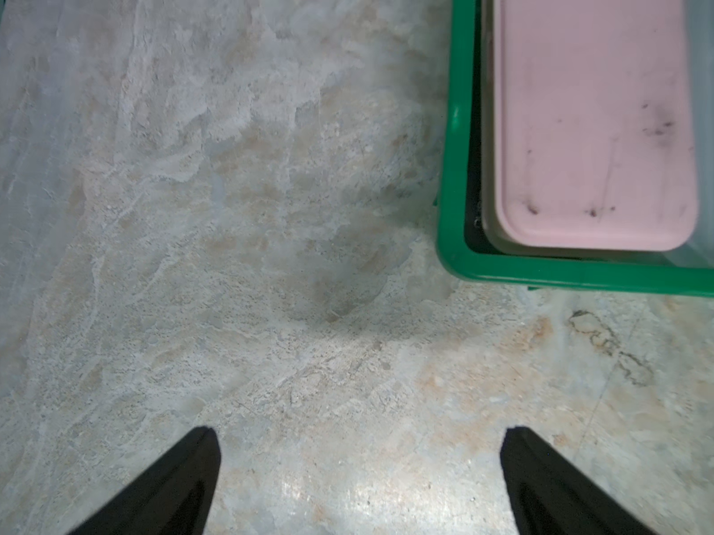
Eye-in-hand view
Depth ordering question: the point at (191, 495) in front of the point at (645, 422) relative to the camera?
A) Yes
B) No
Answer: A) Yes
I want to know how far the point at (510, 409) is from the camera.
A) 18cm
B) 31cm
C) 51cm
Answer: A) 18cm
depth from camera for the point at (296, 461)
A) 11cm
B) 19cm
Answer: B) 19cm
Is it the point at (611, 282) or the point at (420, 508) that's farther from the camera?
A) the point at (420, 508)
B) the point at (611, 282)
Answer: A) the point at (420, 508)
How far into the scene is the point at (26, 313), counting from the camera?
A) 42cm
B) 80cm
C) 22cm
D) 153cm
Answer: C) 22cm
